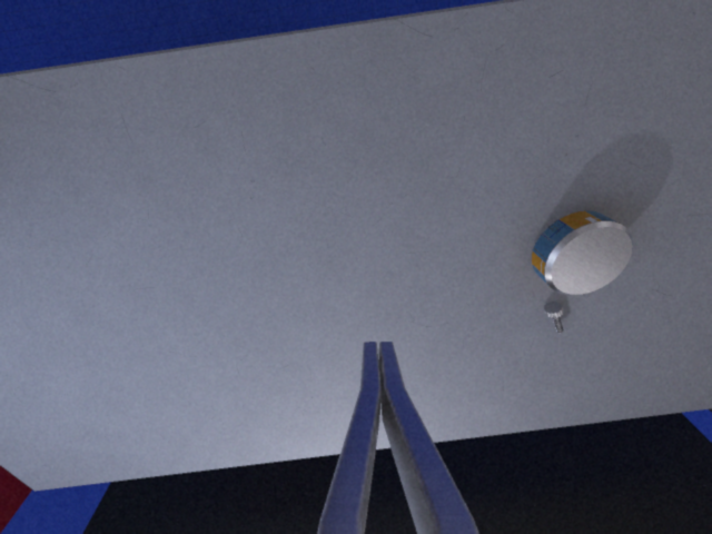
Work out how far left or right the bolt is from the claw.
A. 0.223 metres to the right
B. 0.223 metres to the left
A
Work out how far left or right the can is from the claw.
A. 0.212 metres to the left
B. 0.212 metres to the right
B
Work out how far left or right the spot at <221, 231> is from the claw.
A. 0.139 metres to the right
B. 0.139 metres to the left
B
